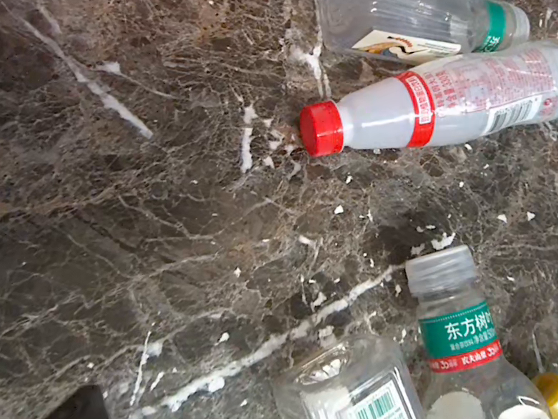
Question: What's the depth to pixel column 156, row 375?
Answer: 10.2 inches

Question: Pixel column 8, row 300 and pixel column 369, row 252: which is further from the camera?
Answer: pixel column 369, row 252

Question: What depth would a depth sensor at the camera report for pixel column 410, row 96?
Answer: 11.0 inches

